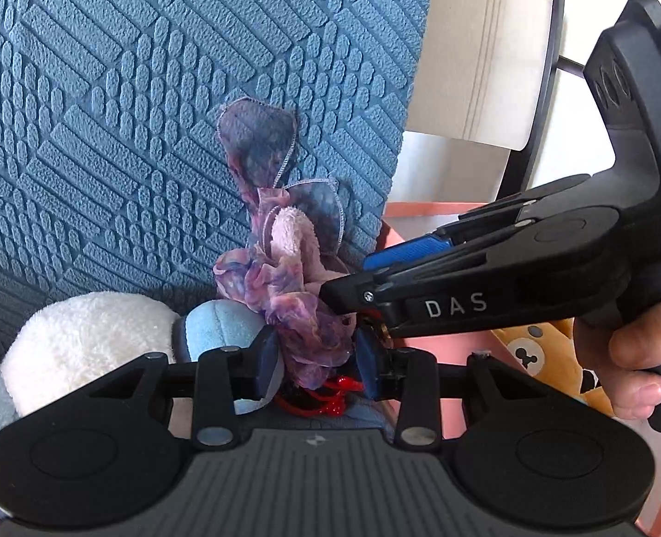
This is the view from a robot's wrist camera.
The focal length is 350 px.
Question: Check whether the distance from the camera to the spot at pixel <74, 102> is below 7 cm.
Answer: No

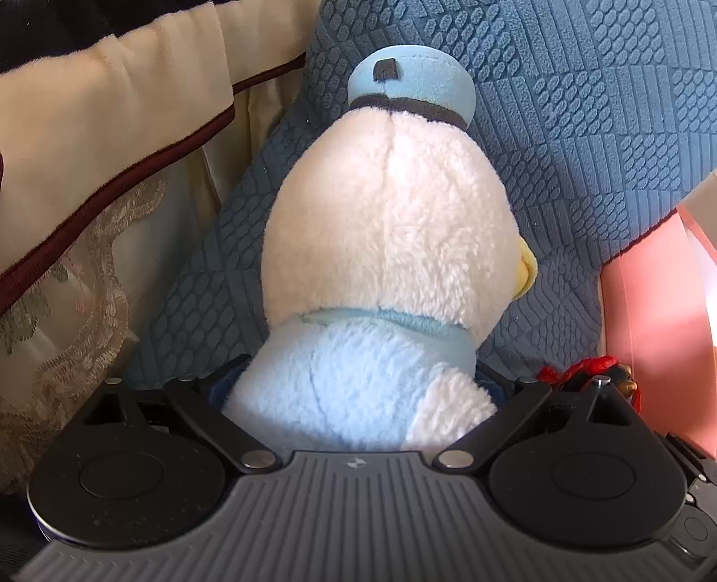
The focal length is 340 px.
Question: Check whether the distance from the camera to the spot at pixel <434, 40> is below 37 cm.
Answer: Yes

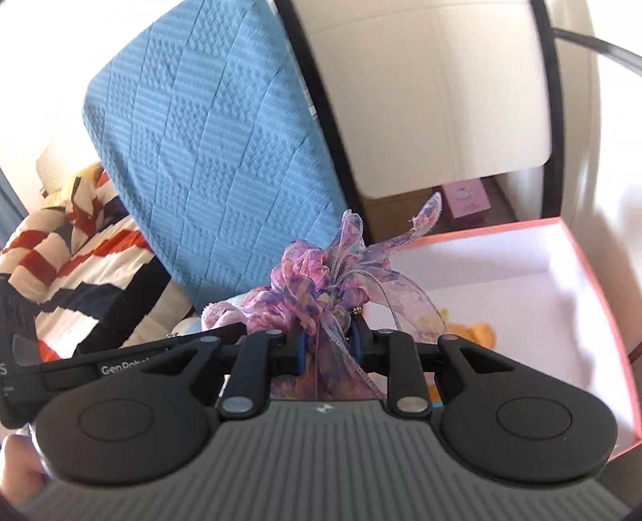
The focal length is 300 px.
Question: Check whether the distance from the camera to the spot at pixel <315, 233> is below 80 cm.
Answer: Yes

